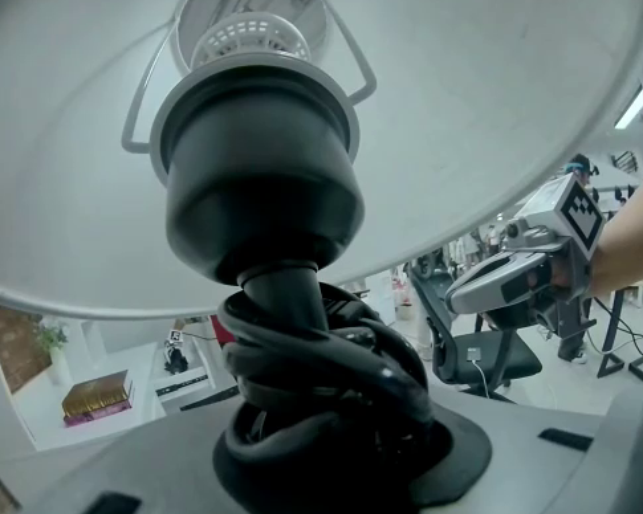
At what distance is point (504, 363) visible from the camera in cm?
62.7

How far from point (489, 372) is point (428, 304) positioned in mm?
478

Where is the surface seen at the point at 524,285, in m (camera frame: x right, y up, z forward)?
(0.175, -0.020, 0.123)

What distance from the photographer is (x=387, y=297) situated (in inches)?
115.39

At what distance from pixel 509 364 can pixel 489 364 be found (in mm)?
101

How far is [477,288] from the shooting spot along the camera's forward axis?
146 mm

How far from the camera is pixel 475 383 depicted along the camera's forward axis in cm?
71.8

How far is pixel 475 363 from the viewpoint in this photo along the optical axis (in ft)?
2.501

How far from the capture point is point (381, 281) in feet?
9.757

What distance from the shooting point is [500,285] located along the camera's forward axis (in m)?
0.133

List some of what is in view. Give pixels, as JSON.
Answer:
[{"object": "wound cord", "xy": [322, 364]}, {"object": "cord-wrapped stem", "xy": [284, 296]}]

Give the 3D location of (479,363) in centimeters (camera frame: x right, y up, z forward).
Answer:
(79.9, -53.1, 75.1)

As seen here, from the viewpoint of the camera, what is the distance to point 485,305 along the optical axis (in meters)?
0.143
